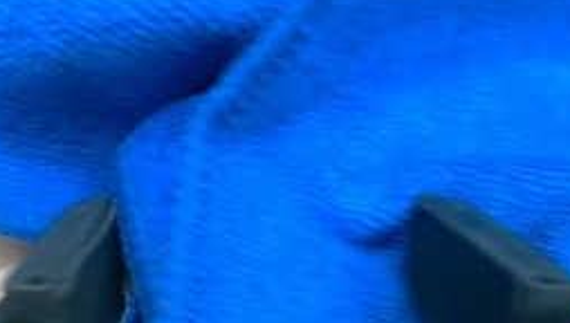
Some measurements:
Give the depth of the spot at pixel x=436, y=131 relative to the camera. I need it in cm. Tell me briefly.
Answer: The depth of the spot at pixel x=436, y=131 is 10.2 cm.
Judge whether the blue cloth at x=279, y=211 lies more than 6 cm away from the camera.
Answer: Yes
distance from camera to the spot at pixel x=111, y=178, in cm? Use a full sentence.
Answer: Measured from the camera, the spot at pixel x=111, y=178 is 8.5 cm away.
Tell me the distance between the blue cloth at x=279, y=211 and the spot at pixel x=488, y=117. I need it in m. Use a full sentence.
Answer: The straight-line distance between the blue cloth at x=279, y=211 and the spot at pixel x=488, y=117 is 0.049 m.
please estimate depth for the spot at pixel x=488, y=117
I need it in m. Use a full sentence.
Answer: Measured from the camera, the spot at pixel x=488, y=117 is 0.106 m away.
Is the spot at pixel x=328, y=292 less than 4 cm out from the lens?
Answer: No
